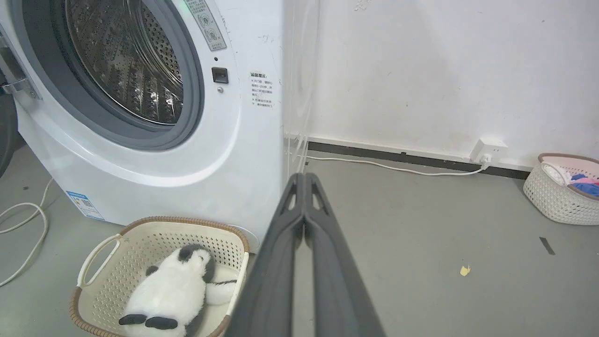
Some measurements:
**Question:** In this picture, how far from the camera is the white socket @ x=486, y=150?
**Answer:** 82.9 cm

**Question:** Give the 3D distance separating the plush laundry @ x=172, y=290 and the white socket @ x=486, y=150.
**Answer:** 106.7 cm

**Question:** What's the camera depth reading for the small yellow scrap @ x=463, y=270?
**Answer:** 61.2 cm

